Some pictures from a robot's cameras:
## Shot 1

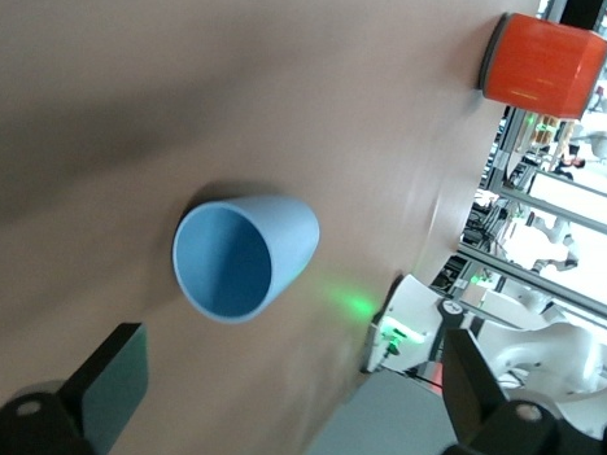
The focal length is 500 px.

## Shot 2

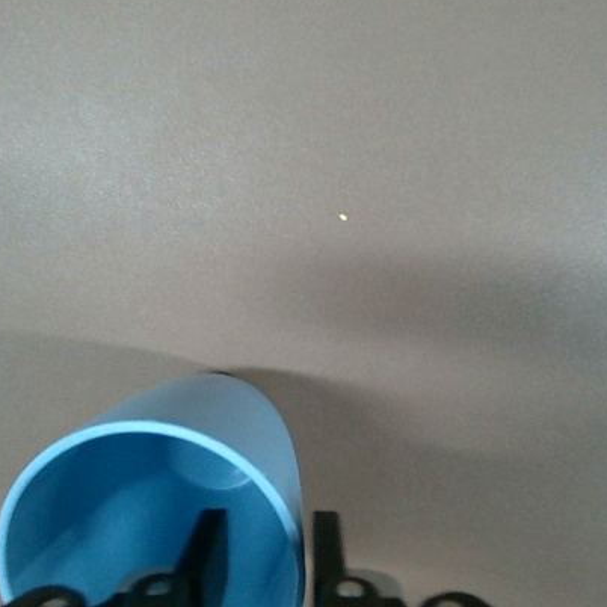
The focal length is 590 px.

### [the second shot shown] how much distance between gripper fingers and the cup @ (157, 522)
about 7.0cm

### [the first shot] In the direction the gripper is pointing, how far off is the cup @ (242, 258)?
about 22.8cm

